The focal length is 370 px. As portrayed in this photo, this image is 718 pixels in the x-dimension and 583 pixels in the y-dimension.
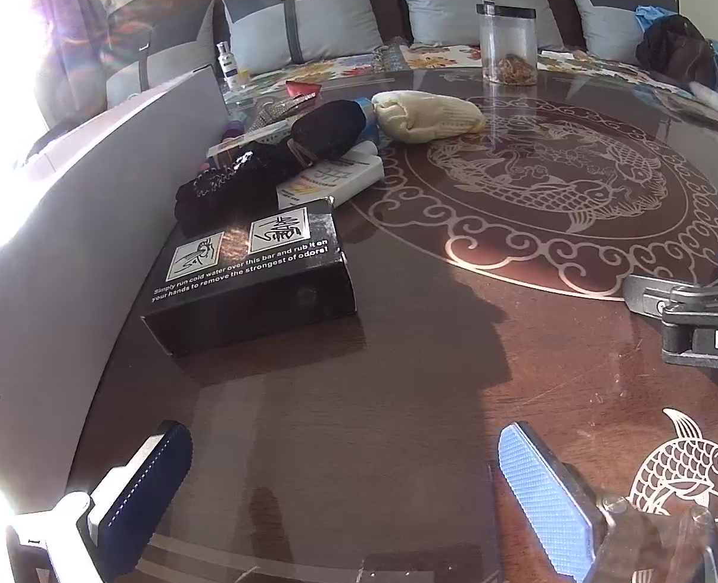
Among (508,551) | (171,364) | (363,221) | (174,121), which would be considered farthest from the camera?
(174,121)

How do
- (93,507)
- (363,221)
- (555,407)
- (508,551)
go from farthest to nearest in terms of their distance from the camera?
1. (363,221)
2. (555,407)
3. (508,551)
4. (93,507)

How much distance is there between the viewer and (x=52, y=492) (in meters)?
0.113

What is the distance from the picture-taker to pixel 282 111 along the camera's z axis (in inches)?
10.97

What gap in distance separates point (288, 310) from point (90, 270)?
0.413ft

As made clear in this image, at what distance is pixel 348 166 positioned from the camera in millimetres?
253

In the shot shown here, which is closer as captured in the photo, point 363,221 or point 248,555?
point 248,555

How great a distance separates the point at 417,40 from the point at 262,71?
545 millimetres

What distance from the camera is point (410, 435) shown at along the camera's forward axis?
130 millimetres

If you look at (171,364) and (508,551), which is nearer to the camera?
(508,551)

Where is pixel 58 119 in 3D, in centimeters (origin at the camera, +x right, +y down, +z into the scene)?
(-134.5, -82.6, 111.9)

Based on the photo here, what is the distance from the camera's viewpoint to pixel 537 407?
0.419 ft

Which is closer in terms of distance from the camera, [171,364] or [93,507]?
[93,507]

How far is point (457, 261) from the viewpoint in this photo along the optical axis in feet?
0.627

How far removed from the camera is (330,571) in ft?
0.319

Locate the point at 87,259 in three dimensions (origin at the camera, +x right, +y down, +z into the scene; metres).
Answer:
(-0.156, -0.022, 0.170)

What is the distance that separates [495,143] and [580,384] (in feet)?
0.751

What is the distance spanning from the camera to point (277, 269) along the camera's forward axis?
156mm

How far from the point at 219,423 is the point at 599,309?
0.186 metres

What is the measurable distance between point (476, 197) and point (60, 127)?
1.655 metres

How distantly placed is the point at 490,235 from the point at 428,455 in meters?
0.131

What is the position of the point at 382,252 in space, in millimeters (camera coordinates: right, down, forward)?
(13, -22, 206)

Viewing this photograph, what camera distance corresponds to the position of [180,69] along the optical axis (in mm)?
1107
